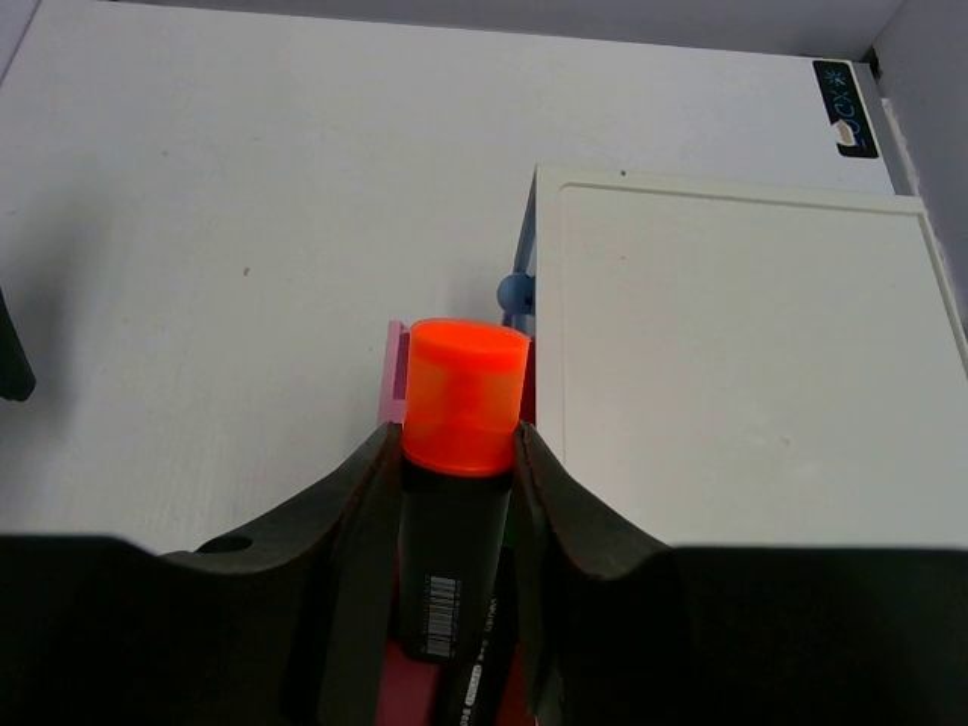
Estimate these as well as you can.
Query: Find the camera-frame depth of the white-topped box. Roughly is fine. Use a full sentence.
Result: The white-topped box appears at a camera distance of 22 centimeters.
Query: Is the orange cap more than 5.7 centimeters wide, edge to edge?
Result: No
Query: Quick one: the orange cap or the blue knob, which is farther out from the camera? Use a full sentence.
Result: Between the orange cap and the blue knob, the one that lies farther from the camera is the blue knob.
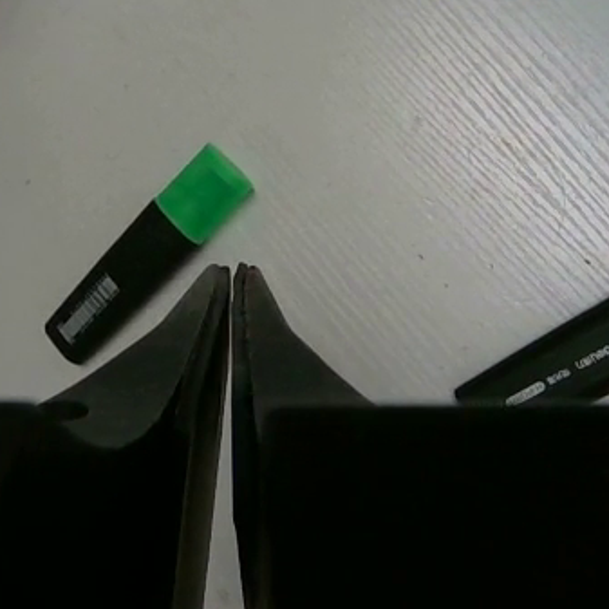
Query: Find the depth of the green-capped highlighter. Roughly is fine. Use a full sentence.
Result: The green-capped highlighter appears at a camera distance of 28 centimeters.
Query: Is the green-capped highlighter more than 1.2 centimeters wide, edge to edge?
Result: Yes
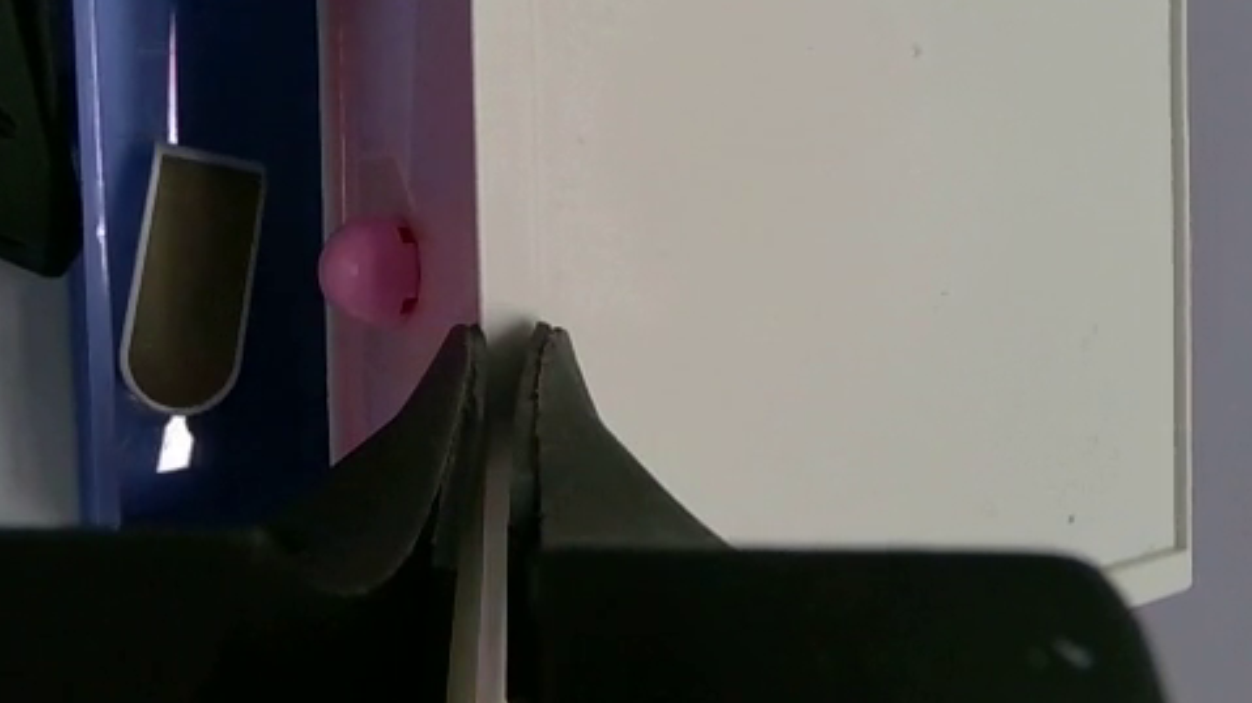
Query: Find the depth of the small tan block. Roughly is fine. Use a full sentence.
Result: The small tan block appears at a camera distance of 27 centimeters.
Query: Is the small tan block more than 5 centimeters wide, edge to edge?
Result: No
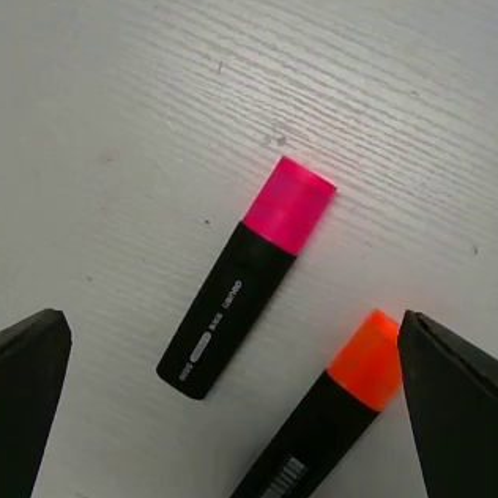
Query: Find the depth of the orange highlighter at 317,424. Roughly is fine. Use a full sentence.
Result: The orange highlighter at 317,424 appears at a camera distance of 24 centimeters.
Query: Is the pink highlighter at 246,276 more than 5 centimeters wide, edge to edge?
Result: No
